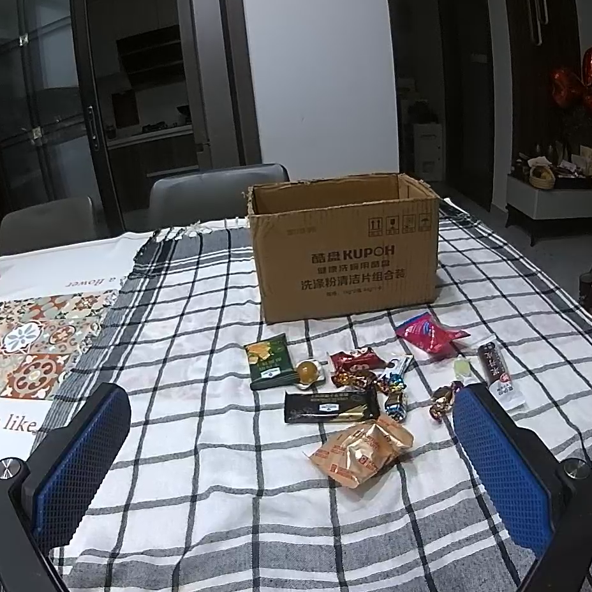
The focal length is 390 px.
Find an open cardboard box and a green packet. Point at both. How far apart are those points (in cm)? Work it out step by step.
Open cardboard box: pixel (344, 250), depth ≈ 46.9 cm
Green packet: pixel (266, 362), depth ≈ 43.2 cm
Gap in the image plane ≈ 15.7 cm
Depth gap = 46.9 − 43.2 = 3.7 cm
Total distance = √(gap in the image plane² + depth gap²) = √(15.7² + 3.7²) = 16.1 cm
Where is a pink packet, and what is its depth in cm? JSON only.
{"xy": [427, 333], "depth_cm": 42.8}
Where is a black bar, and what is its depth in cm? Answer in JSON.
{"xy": [330, 406], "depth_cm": 36.3}
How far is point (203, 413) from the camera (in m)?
0.382
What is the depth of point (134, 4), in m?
2.881
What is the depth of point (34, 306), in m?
0.636
